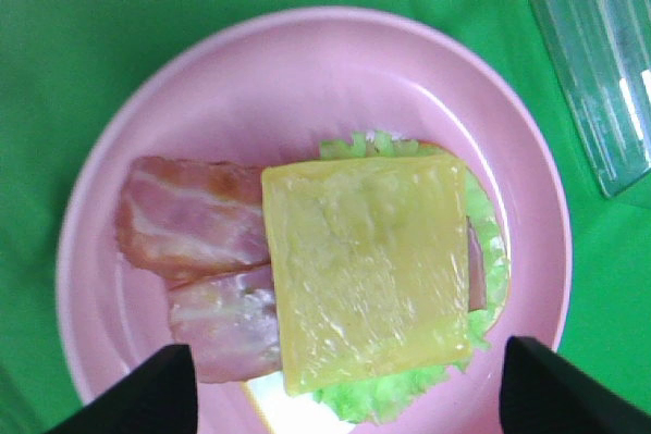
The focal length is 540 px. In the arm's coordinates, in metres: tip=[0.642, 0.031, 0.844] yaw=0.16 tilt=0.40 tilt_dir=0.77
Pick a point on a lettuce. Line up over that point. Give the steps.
Lettuce: pixel (376, 399)
Going straight down, the gripper lands at: (266, 290)
Gap right in the picture ≈ 0.048 m
Gap up in the picture ≈ -0.051 m
Picture right, in the arm's axes = (cos(yaw), sin(yaw)) = (cos(0.16), sin(0.16)) = (0.987, 0.159)
Picture up, in the arm's axes = (-sin(yaw), cos(yaw)) = (-0.159, 0.987)
Move = gap right × picture right + gap up × picture up = 0.048 × (0.987, 0.159) + (-0.051) × (-0.159, 0.987) = (0.055, -0.043) m
Goal = tip + move = (0.642, 0.031) + (0.055, -0.043) = (0.697, -0.012) m
Length of the move = √(0.055² + (-0.043)²) = 0.070 m
Lined up before the move (within 0.02 m)? 0.070 ≥ 0.02, so no
